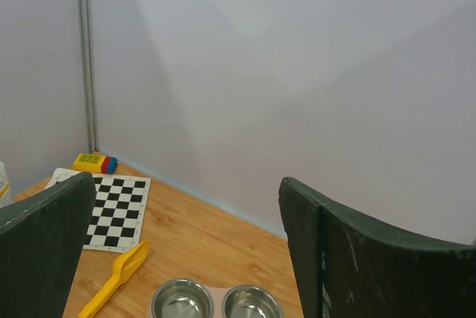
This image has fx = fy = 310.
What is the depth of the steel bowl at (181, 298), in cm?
67.8
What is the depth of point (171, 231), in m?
0.91
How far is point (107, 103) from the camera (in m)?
1.14
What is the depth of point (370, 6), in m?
0.63
